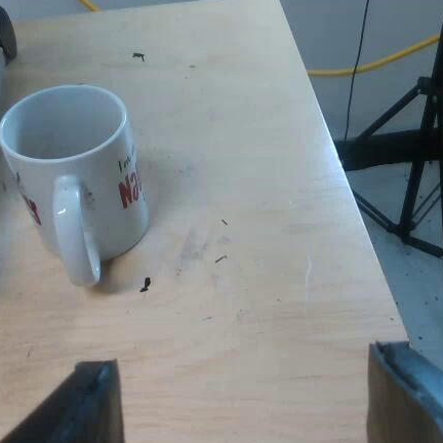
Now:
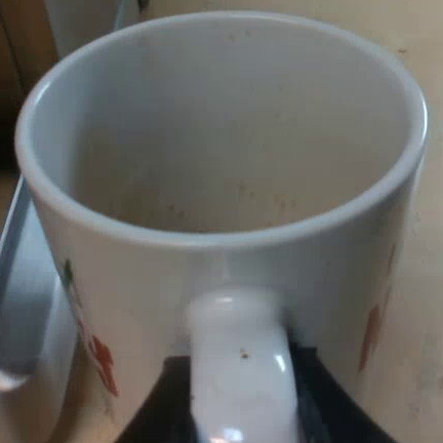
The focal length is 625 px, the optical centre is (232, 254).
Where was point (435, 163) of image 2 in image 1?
[205, 133]
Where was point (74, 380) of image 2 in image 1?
out of view
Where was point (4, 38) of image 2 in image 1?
out of view
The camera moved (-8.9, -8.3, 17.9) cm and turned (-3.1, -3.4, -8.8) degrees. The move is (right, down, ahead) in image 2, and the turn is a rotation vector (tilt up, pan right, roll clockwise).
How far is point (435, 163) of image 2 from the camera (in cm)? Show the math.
Match in image 1: (205, 133)
Lens distortion: small
With the camera's turn undone = (205, 133) rotated by (3.1, 3.4, 8.8) degrees = (264, 98)
Disparity in x = 264 - 435 = -171 px
Pixels from centre = 264 - 232 = 32 px
Depth = (focal length * move right - pixels from centre * move ahead) / disparity = (625 * (-8.9) - 32 * 17.9) / (-171) = (-5562.5 - 572.8) / (-171) = -6135.3 / (-171) = 35.9 cm
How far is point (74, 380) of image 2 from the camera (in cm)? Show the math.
Match in image 1: out of view, so can't triangulate
Depth ~ 27.4 cm
